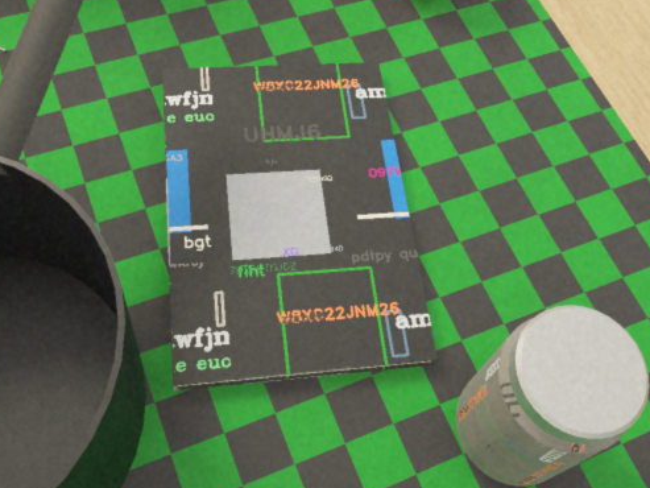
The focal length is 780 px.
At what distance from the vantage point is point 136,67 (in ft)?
1.81

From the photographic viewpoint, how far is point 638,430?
18.39 inches

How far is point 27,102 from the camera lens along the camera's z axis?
39.2cm

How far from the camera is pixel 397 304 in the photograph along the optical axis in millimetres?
478

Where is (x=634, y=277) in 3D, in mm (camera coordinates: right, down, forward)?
(207, 22, 514)

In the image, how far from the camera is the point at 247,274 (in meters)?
0.48

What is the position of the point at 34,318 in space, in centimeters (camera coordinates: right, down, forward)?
(-16.9, 4.3, 46.0)

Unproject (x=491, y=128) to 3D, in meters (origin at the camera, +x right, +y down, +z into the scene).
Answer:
(0.121, -0.084, 0.558)

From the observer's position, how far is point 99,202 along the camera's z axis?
1.646ft

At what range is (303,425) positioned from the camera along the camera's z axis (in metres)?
0.45

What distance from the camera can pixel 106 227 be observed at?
494mm

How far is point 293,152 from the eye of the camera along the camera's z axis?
520mm
